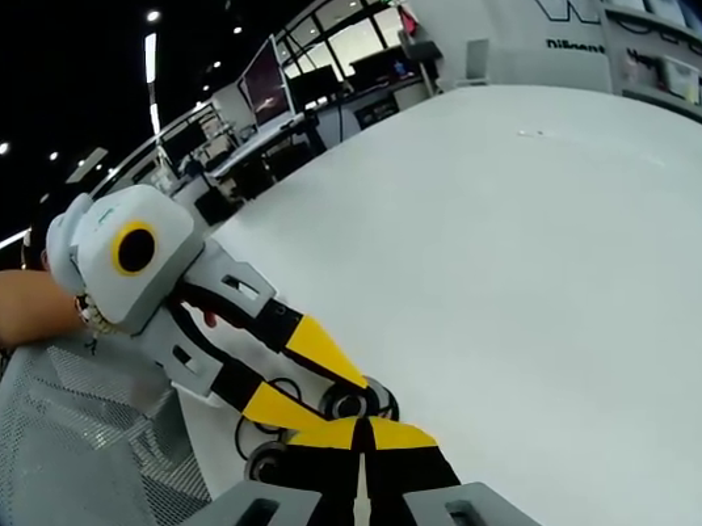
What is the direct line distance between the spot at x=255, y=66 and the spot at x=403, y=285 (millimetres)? 807 mm.
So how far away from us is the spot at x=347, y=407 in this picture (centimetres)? 13.1 cm.
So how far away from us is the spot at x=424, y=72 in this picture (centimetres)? 192.1 cm.
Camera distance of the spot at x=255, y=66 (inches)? 25.0 in.
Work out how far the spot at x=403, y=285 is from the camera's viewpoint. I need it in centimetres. 21.2 cm.
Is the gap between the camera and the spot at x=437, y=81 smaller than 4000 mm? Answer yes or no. Yes.
